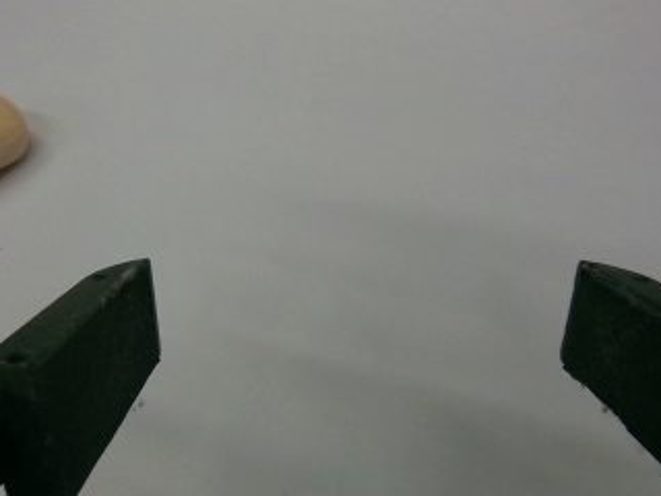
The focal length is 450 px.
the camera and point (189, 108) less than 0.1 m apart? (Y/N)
N.

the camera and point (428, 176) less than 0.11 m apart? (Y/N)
N.

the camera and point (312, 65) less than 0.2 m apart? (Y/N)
N.

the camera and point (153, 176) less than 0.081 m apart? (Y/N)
N.

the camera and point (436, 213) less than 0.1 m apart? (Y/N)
N.

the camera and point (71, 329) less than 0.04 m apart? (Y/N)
N.

